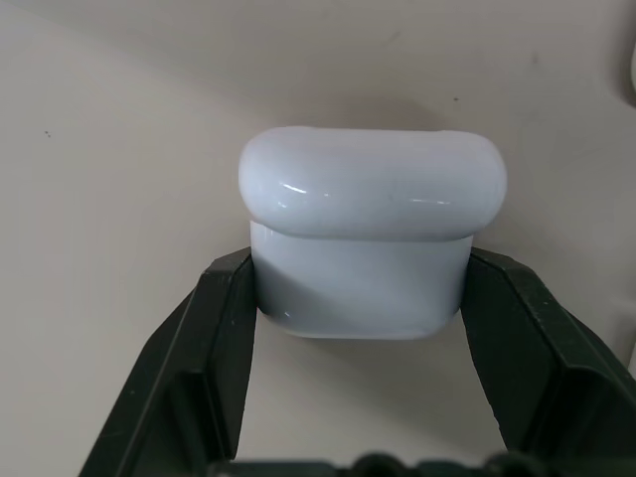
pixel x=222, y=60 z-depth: 8.6 centimetres
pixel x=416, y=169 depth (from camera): 7.2 centimetres
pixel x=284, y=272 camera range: 8.3 centimetres
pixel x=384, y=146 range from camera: 7.5 centimetres
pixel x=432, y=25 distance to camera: 8.3 centimetres
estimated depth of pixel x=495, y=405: 7.6 centimetres
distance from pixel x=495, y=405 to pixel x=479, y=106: 6.1 centimetres
